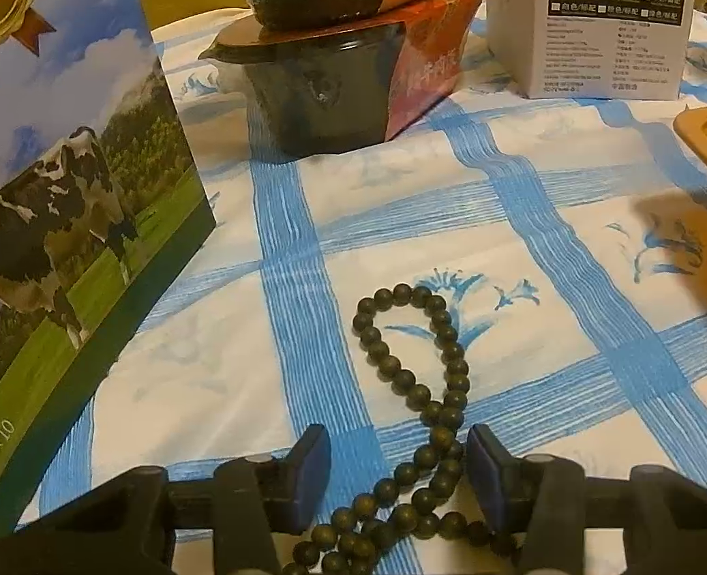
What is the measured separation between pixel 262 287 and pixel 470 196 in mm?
116

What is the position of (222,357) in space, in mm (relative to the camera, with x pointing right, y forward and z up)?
(-54, 202, -28)

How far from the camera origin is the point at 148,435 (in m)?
0.180

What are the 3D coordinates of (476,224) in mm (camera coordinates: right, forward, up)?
(60, 241, 31)

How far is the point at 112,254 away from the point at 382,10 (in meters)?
0.195

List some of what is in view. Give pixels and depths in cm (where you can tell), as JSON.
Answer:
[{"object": "blue-checked tablecloth", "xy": [549, 236], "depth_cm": 23.0}, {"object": "dark strand", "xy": [443, 439]}]

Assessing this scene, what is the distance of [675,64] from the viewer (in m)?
0.307

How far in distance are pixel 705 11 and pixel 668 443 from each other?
0.784 metres

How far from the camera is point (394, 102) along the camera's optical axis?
0.976 feet

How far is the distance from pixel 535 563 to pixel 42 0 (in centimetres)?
21.4

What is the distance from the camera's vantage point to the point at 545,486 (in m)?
0.084

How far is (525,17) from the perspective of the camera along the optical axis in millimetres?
313

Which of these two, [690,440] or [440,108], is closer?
[690,440]

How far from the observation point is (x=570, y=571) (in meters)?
0.058

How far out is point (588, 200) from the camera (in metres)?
0.245

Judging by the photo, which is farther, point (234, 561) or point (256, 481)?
point (256, 481)

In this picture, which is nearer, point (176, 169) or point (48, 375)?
point (48, 375)

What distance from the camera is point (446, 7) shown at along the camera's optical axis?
0.283 meters
